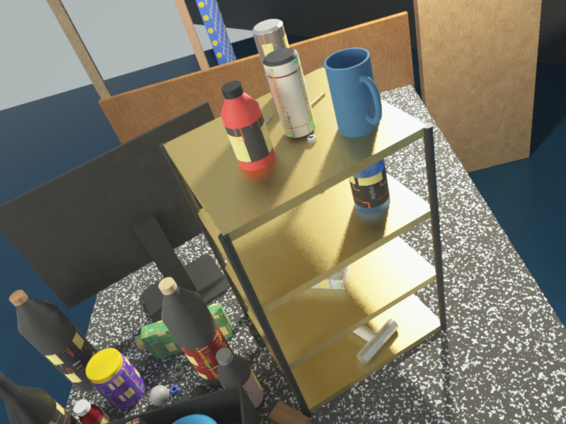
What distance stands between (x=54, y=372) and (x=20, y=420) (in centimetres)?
162.1

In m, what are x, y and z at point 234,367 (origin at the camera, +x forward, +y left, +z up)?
(0.944, 0.093, -0.297)

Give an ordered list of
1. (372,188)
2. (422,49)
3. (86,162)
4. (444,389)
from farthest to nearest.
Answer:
1. (422,49)
2. (86,162)
3. (444,389)
4. (372,188)

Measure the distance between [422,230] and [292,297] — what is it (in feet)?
2.002

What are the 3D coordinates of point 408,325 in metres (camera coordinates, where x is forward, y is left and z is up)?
(1.066, -0.271, -0.245)

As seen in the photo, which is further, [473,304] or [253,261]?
[473,304]

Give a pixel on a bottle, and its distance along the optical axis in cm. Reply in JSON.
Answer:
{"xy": [90, 413], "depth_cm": 102.3}

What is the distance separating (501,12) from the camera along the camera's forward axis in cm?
212.0

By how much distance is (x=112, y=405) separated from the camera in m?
1.104

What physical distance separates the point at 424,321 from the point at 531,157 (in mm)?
1942

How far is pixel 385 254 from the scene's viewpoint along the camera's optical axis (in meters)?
1.009

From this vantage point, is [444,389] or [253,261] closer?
[253,261]

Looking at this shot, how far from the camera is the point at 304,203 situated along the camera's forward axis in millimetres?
933

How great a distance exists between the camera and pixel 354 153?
2.381 feet

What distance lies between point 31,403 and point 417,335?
0.773 m

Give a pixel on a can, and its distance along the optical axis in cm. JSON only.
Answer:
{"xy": [289, 92], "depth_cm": 73.6}

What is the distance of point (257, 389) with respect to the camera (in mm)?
1005

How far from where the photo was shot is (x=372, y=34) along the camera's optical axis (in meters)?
1.706

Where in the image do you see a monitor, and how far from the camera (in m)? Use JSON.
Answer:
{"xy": [114, 222], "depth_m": 1.132}

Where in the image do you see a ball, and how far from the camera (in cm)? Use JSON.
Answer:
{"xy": [159, 395], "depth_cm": 107.1}

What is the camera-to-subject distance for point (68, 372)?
3.693 feet
